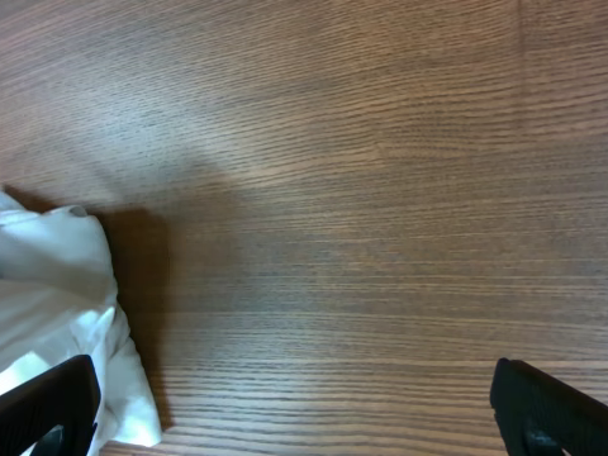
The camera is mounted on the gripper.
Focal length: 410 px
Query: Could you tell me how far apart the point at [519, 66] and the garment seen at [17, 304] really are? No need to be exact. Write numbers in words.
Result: Thirty centimetres
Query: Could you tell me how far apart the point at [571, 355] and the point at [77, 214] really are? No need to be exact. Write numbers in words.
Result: Thirty-one centimetres
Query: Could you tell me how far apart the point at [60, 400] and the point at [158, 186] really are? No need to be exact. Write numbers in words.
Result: Twenty-two centimetres
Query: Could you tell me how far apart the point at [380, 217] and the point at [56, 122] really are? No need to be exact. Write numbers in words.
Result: Twenty-five centimetres
